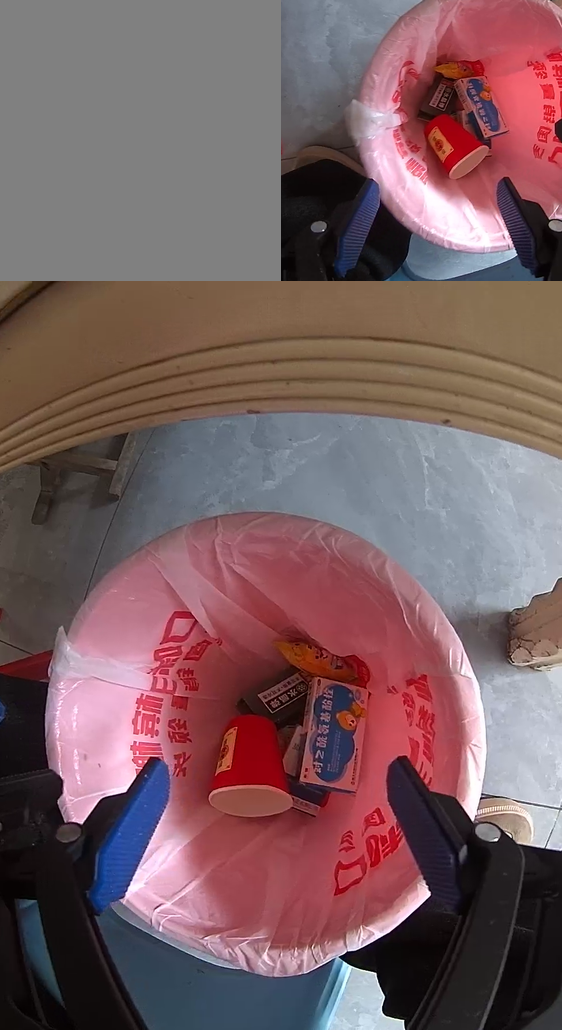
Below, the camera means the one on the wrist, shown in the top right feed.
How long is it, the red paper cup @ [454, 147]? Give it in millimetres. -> It's about 100 millimetres long.
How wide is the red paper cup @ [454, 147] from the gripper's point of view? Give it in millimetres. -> Looks like 59 millimetres.
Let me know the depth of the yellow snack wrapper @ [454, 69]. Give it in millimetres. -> It's 351 millimetres away.
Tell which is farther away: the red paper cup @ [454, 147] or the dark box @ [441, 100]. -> The dark box lies farther out.
